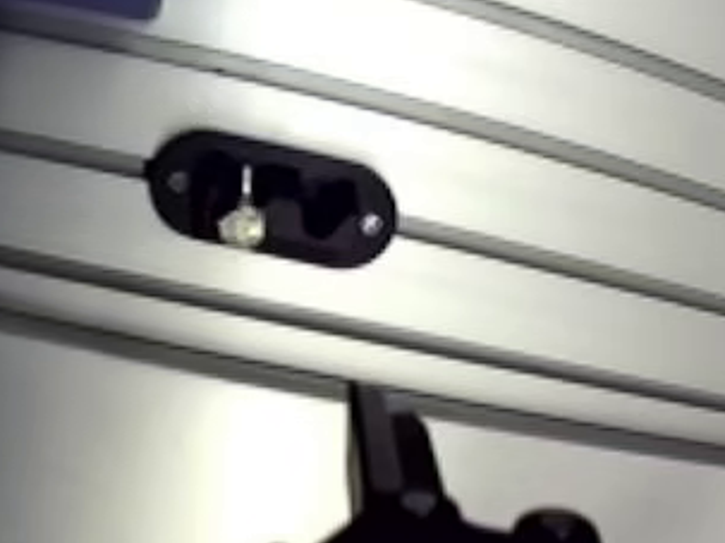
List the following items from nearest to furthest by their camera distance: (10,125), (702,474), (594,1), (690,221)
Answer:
(10,125) < (594,1) < (690,221) < (702,474)

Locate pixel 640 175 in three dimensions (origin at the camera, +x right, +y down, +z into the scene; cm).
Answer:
(13.0, -4.5, 41.5)

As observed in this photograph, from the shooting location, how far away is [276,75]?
37.6 centimetres

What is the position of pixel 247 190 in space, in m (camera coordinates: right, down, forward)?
(-0.045, -0.032, 0.356)

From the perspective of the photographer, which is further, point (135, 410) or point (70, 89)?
point (135, 410)

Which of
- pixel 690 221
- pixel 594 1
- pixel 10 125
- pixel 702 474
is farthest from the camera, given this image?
pixel 702 474

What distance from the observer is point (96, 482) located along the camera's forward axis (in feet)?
1.30

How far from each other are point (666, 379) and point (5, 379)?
314 millimetres

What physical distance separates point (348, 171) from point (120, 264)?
4.09 inches

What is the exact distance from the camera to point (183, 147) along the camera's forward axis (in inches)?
14.37

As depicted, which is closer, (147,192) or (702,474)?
(147,192)

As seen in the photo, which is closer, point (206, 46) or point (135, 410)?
point (206, 46)

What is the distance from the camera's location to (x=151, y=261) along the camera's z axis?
38.4cm

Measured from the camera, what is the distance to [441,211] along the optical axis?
39.8 cm

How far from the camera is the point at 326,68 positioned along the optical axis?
0.37 metres

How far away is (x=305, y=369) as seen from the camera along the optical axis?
1.345ft

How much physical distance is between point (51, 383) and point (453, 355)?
18.3cm

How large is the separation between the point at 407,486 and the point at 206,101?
266 mm

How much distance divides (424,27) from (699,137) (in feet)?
0.46

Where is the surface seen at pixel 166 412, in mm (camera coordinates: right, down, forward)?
(-86, 62, 394)

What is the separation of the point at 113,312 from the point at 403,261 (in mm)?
128

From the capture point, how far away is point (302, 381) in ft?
1.33

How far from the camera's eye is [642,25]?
1.272 feet
